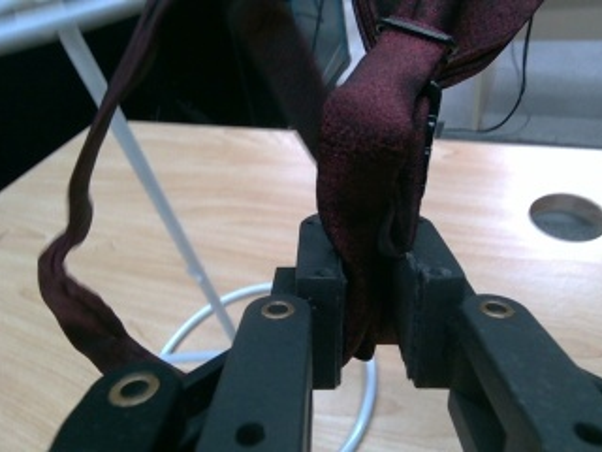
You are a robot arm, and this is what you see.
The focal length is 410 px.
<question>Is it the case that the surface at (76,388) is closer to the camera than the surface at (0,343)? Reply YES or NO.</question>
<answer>YES</answer>
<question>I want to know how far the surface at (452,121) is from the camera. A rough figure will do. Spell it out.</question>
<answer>One hundred fifty-one centimetres</answer>
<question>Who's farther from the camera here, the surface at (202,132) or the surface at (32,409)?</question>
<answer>The surface at (202,132)</answer>
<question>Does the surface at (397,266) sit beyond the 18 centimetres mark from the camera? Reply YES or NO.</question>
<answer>NO</answer>
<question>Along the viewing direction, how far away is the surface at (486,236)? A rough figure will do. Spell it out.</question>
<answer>Twenty-seven centimetres</answer>
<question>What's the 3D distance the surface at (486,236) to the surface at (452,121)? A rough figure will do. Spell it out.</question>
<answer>One hundred thirty-seven centimetres</answer>
